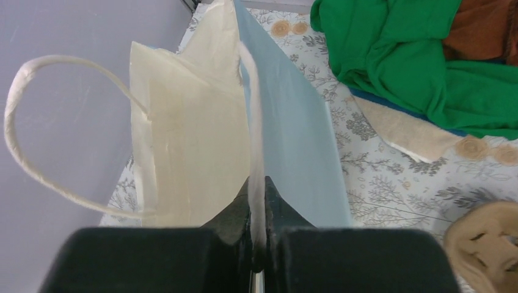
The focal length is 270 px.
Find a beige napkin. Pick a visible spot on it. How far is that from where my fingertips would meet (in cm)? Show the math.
Where the fingertips would meet: at (260, 182), depth: about 14.9 cm
Beige napkin: at (410, 134), depth: about 37.1 cm
Forward = object depth - fingertip depth = 37.1 - 14.9 = 22.2 cm
Right of the fingertips: about 21.2 cm
Down from the fingertips: about -3.9 cm
Straight-line distance = sqrt(forward^2 + right^2 + down^2) = sqrt(22.2^2 + 21.2^2 + (-3.9)^2) = 30.9 cm
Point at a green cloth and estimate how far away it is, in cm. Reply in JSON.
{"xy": [385, 33], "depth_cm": 34.3}
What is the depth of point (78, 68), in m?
0.485
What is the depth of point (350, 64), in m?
0.382
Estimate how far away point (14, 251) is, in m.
0.485
